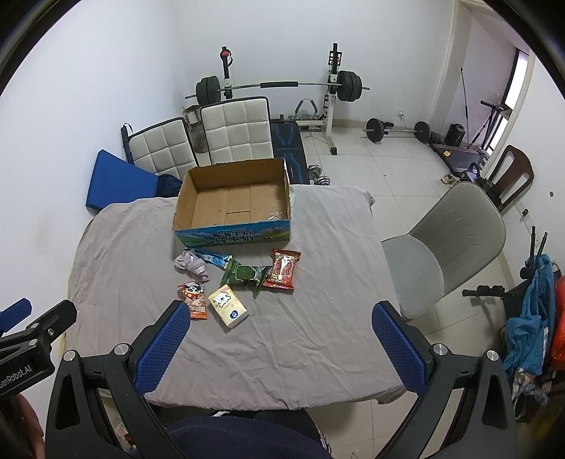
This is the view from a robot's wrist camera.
depth order the yellow tissue pack at pixel <228, 306> vs the grey chair at pixel <448, 247> - farther: The grey chair
the barbell rack at pixel <279, 84> camera range: 162.1 cm
estimated 3D distance, the spot at <231, 107> to the yellow tissue pack at pixel <228, 306>: 107.5 cm
the green packet at pixel <244, 277> observed depth: 54.7 cm
greater camera distance (the blue packet at pixel <215, 260>, the orange snack bag at pixel <194, 300>): The blue packet
less depth (the spot at <409, 298> vs the crumpled grey cloth at pixel <192, 263>): The crumpled grey cloth at pixel <192, 263>
the red packet at pixel <284, 270> distance from viewpoint: 57.6 cm
